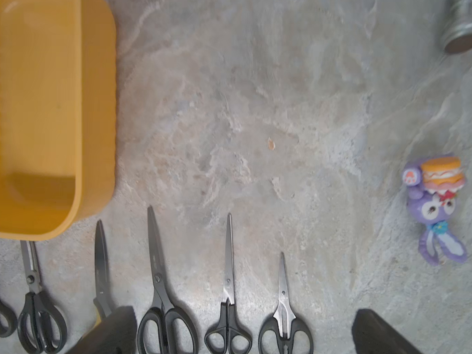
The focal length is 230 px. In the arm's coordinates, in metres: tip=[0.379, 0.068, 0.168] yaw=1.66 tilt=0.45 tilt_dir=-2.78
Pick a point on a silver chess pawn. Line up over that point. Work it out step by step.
Silver chess pawn: pixel (460, 23)
Going straight down, the gripper lands at: (262, 231)
Offset right in the image ≈ 0.162 m
Offset up in the image ≈ 0.176 m
Image right, in the arm's axes = (cos(yaw), sin(yaw)) = (cos(1.66), sin(1.66)) = (-0.089, 0.996)
Image up, in the arm's axes = (-sin(yaw), cos(yaw)) = (-0.996, -0.089)
Move = offset right · image right + offset up · image up = 0.162 · (-0.089, 0.996) + 0.176 · (-0.996, -0.089) = (-0.190, 0.146) m
Target = tip + move = (0.379, 0.068) + (-0.190, 0.146) = (0.189, 0.214) m
Length of the move = √((-0.190)² + 0.146²) = 0.240 m
Lined up before moving (within 0.02 m)? 0.240 ≥ 0.02, so no
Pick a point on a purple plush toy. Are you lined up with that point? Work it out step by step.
Purple plush toy: pixel (436, 211)
Going straight down, the gripper lands at: (262, 231)
Offset right in the image ≈ 0.152 m
Offset up in the image ≈ 0.030 m
Image right, in the arm's axes = (cos(yaw), sin(yaw)) = (cos(1.66), sin(1.66)) = (-0.089, 0.996)
Image up, in the arm's axes = (-sin(yaw), cos(yaw)) = (-0.996, -0.089)
Move = offset right · image right + offset up · image up = 0.152 · (-0.089, 0.996) + 0.030 · (-0.996, -0.089) = (-0.043, 0.149) m
Target = tip + move = (0.379, 0.068) + (-0.043, 0.149) = (0.336, 0.217) m
Length of the move = √((-0.043)² + 0.149²) = 0.155 m
Lined up (within 0.02 m)? 0.155 ≥ 0.02, so no
